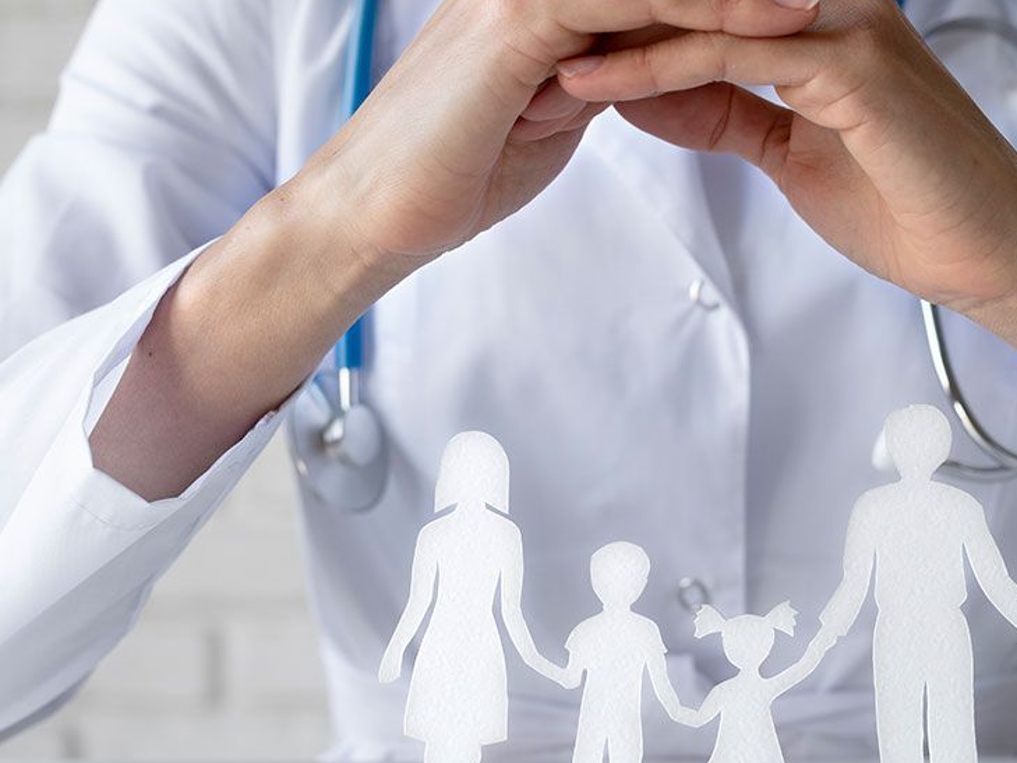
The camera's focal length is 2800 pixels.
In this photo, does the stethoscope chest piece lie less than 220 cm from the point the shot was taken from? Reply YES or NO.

YES

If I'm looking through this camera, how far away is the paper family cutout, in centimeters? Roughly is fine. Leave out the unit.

77

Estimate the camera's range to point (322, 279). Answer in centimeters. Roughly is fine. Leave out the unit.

83

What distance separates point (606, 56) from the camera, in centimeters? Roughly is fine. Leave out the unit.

79

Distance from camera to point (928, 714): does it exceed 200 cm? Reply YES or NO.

NO

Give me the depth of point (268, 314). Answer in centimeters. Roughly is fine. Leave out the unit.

83

